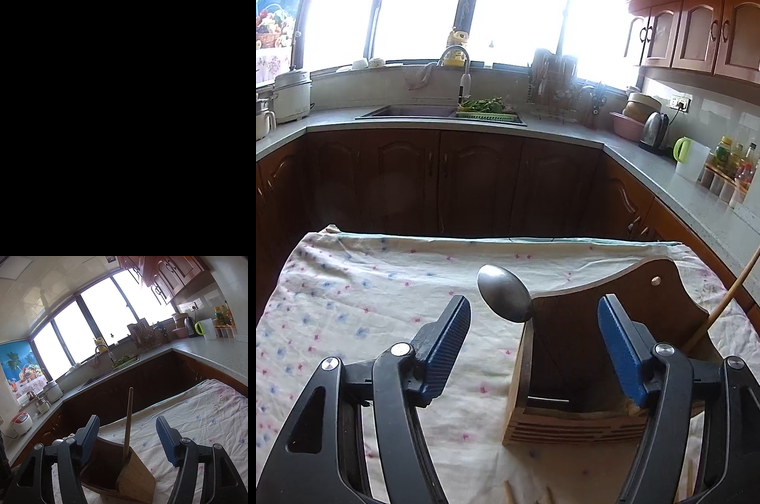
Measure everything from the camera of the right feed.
Operator: How far back from the lens is the floral cloth near [375, 314]? Report lengths in centimetres. A rough figure will do. Spell it out.
Robot: Twenty-six centimetres.
Operator: From the image, estimate how long the metal spoon near [504, 293] really is. Report lengths in centimetres. A rough figure will do. Spell it out.
Robot: Four centimetres.
Operator: So how far away from us is the metal spoon near [504, 293] in this picture? Report lengths in centimetres. A rough figure will do. Spell it out.
Robot: Twelve centimetres.
